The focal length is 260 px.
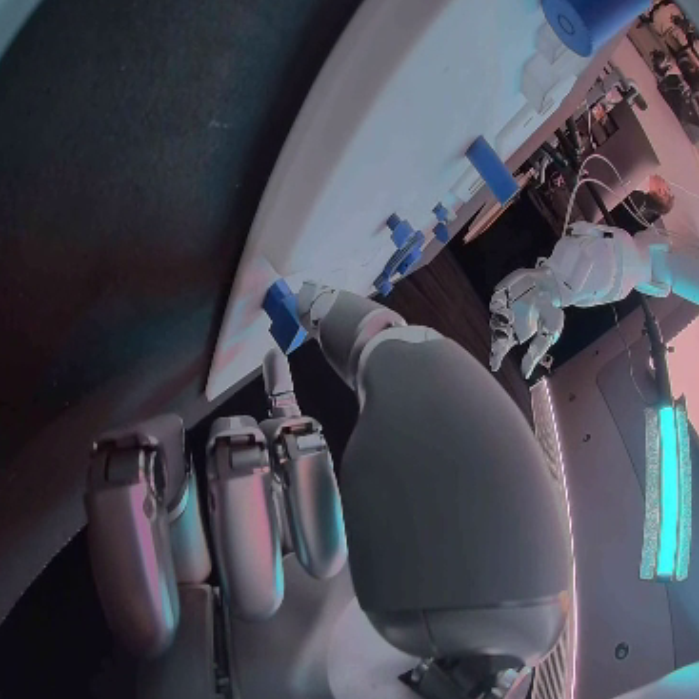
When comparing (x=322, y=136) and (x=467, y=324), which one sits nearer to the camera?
(x=322, y=136)

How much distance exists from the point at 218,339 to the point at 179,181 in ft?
0.299

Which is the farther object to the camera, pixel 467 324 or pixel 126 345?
pixel 467 324

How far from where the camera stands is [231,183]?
0.076 m

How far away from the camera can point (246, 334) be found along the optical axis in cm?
15.6

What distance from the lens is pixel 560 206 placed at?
5.219ft

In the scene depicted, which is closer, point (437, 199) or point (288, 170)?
point (288, 170)

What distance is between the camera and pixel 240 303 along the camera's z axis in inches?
4.79

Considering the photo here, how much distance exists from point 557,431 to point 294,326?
2891 millimetres

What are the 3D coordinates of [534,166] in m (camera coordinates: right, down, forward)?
(1.006, -0.849, 1.099)

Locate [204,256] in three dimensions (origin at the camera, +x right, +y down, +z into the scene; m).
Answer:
(-0.056, -0.030, 0.090)

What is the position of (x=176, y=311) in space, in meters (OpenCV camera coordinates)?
(-0.074, -0.015, 0.097)

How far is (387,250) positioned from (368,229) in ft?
0.341

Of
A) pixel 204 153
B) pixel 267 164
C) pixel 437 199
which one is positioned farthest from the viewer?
pixel 437 199

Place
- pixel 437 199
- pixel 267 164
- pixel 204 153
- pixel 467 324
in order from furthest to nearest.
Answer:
pixel 467 324
pixel 437 199
pixel 267 164
pixel 204 153

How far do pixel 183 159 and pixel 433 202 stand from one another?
0.671 ft

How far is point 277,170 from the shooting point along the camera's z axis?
8.2cm

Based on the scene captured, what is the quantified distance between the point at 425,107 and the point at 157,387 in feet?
0.543

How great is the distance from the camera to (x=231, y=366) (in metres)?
0.175

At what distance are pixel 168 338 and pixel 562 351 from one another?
146.71 inches

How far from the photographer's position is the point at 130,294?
6.9cm

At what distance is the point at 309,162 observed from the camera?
0.077m

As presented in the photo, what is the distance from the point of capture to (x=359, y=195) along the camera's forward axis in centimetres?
10.2
